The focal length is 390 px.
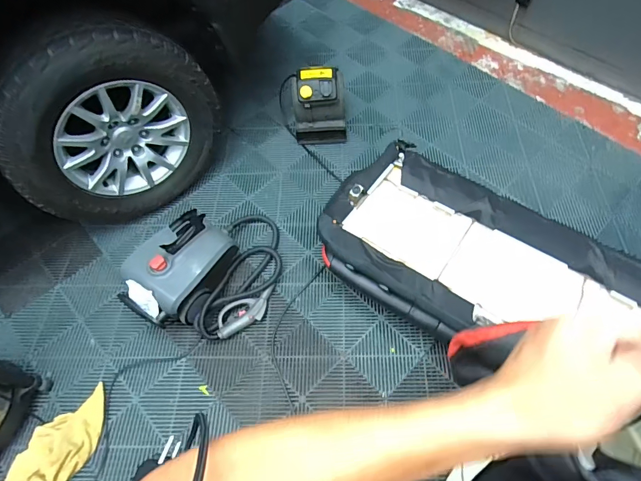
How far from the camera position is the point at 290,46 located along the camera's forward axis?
7.005 feet

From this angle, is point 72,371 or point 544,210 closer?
point 72,371

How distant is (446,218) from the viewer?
1.31m

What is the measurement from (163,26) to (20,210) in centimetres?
91.0

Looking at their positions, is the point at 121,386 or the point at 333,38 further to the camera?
the point at 333,38

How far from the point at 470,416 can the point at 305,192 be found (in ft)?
4.81

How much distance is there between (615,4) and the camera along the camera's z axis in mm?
1575

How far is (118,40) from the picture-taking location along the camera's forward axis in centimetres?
118.6

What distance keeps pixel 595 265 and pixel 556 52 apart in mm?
1220

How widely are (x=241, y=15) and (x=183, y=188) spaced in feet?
2.38

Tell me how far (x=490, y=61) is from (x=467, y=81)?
0.622ft

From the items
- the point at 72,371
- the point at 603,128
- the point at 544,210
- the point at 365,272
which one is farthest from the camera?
the point at 603,128

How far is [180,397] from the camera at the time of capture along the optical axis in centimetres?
129.0

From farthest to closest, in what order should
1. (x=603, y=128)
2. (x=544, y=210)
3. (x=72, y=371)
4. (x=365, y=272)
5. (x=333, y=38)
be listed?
(x=333, y=38) > (x=603, y=128) > (x=544, y=210) > (x=72, y=371) > (x=365, y=272)

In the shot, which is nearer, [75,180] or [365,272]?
[365,272]

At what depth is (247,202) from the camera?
5.481 ft

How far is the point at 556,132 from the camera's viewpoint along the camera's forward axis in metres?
1.64

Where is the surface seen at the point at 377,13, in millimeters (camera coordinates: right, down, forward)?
(331, -1314, 2235)

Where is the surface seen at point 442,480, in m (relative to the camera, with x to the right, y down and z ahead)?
(0.347, 0.680, 1.087)

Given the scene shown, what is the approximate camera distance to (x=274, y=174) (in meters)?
1.72

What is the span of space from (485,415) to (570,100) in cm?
198.9

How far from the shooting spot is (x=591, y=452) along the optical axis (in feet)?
1.37

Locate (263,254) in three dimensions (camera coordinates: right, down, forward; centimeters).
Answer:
(-22.0, 5.4, 152.4)
